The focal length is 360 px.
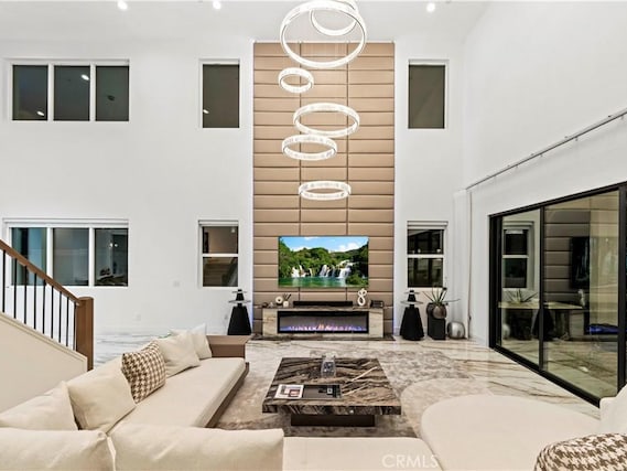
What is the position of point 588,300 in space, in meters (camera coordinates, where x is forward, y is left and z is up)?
(3.65, -2.91, -0.69)

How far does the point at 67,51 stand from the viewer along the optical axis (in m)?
7.06

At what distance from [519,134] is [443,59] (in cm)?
289

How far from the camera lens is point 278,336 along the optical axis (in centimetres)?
634

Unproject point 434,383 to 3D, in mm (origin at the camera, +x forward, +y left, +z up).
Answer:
(4053, -1401, -1701)

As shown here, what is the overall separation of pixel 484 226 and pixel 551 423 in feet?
13.6

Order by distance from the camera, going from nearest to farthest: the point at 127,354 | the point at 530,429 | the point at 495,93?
the point at 530,429
the point at 127,354
the point at 495,93

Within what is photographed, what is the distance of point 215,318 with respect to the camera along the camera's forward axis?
681 centimetres

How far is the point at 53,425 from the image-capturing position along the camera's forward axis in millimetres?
1823

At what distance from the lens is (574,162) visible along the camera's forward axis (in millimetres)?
3743

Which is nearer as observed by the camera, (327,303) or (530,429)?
(530,429)

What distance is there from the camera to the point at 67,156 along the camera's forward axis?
22.7ft

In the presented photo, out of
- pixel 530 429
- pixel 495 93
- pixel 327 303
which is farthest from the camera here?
pixel 327 303

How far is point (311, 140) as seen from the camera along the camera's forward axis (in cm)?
432

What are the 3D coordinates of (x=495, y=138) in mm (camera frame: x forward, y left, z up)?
(5508, -2870, 1530)

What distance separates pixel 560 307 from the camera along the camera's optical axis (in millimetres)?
4114

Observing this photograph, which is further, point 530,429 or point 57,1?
point 57,1

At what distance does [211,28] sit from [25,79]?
12.8 feet

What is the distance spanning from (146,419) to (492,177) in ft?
17.4

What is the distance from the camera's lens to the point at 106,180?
22.7 feet

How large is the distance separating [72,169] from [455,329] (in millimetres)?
7732

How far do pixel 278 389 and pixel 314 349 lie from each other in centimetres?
272

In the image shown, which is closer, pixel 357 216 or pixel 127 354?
pixel 127 354
